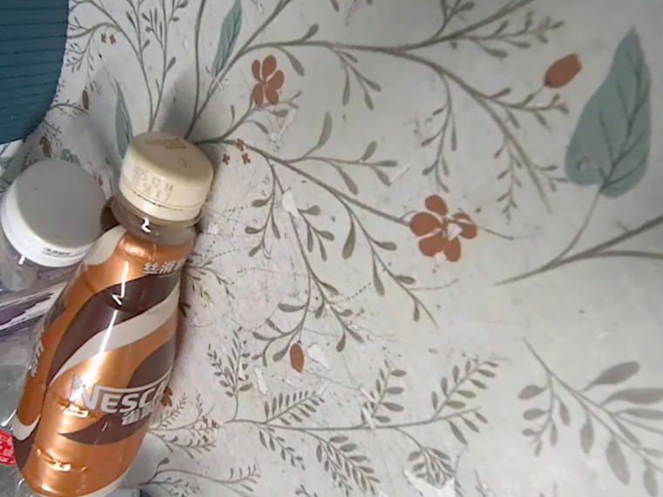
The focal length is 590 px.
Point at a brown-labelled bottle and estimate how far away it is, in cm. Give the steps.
Pixel: (97, 381)
Endpoints: (58, 301), (175, 337)
Size in pixels = √((175 - 58)² + (337 - 301)²) = 122 px
Real size ≈ 4.8 cm
Distance from the camera = focal length · real size / size in pixels = 590 · 4.8 / 122 = 23.2 cm
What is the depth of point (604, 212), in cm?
13.6
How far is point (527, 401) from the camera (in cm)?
16.1
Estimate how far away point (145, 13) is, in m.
0.229
